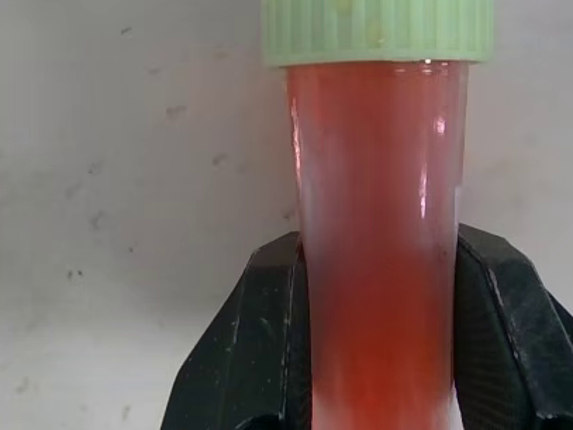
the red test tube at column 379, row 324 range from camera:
8cm
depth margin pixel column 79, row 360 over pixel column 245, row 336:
5cm
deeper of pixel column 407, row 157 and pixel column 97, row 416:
pixel column 97, row 416
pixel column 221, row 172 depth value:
11cm
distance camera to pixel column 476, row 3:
7cm
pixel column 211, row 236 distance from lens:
11cm
